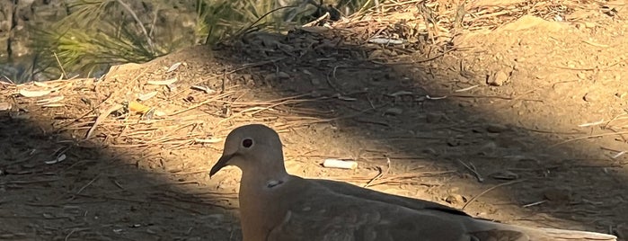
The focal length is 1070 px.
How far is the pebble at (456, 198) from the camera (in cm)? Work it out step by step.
Opposite edges: (444, 198), (467, 200)
Real size ≈ 7.1 cm
Size in the image = sqrt((467 - 444)^2 + (200 - 198)^2) = 23 px
Depth = focal length * real size / size in the image = 1070 * 7.1 / 23 = 330.3 cm
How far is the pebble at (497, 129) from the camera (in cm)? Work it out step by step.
Opposite edges: (485, 128), (509, 129)
Real size ≈ 8.7 cm
Size in the image = sqrt((509 - 485)^2 + (129 - 128)^2) = 24 px
Depth = focal length * real size / size in the image = 1070 * 8.7 / 24 = 387.9 cm
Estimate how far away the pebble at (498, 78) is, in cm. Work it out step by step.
Opposite edges: (486, 78), (508, 78)
Real size ≈ 8.6 cm
Size in the image = 508 - 486 = 22 px
Depth = focal length * real size / size in the image = 1070 * 8.6 / 22 = 418.3 cm
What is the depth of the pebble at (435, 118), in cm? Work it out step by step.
Opposite edges: (425, 117), (444, 118)
Real size ≈ 7.3 cm
Size in the image = sqrt((444 - 425)^2 + (118 - 117)^2) = 19 px
Depth = focal length * real size / size in the image = 1070 * 7.3 / 19 = 411.1 cm
